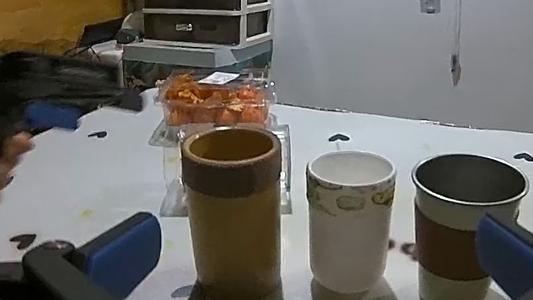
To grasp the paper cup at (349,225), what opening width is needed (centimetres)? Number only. 6.0
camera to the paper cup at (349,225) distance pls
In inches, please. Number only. 13.2
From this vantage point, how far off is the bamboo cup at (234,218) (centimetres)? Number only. 32.7
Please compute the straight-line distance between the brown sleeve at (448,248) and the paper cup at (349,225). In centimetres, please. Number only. 7.1
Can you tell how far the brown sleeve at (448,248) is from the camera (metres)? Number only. 0.317
